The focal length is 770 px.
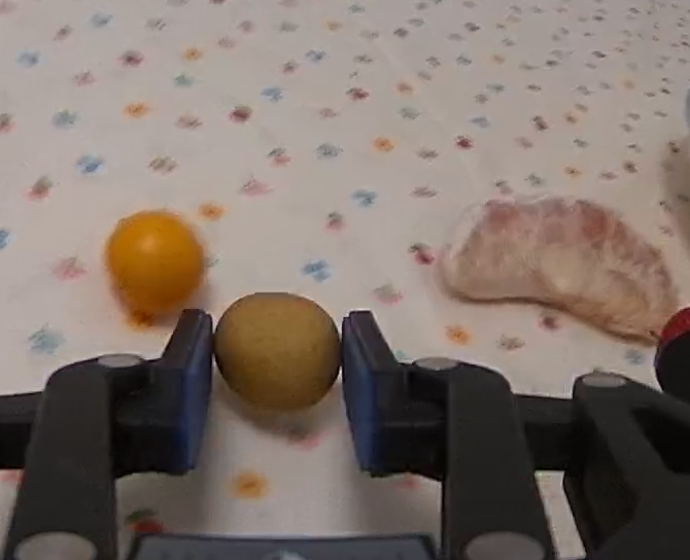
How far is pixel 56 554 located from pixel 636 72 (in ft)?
1.424

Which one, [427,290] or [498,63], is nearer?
[427,290]

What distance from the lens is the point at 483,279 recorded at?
0.229 metres

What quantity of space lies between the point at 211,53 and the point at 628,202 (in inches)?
7.19

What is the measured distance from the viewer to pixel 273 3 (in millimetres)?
327

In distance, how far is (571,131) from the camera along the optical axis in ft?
1.101

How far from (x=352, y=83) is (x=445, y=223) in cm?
8.0

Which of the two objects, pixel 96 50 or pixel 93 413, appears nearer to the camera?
pixel 93 413

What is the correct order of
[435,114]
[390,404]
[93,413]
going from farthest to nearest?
[435,114] > [390,404] > [93,413]

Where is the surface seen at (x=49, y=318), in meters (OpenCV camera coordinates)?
(-0.070, 0.011, 0.175)

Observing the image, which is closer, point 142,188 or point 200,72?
point 142,188

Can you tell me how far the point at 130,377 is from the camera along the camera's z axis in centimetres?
11.0

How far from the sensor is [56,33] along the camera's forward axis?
10.09 inches

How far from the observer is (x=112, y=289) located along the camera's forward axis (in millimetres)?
188

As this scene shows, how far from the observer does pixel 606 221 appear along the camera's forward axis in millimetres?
251

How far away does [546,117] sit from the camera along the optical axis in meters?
0.335

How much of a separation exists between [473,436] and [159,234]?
10.8 cm

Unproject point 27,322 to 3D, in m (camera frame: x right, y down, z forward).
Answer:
(-0.075, 0.012, 0.172)

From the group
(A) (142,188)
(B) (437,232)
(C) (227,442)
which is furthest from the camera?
(B) (437,232)

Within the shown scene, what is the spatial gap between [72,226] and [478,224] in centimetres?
12.0

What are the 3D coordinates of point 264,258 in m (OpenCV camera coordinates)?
(-0.023, -0.006, 0.216)

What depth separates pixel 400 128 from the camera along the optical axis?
288 mm

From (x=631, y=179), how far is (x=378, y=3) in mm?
153
